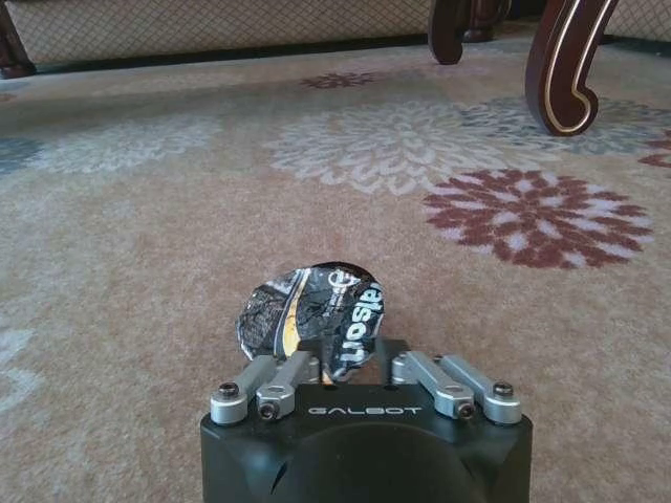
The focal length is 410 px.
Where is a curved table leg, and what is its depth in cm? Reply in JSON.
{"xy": [562, 104], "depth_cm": 58.8}
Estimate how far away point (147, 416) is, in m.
0.246
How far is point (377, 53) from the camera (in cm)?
146.7
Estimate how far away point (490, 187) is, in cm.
47.5
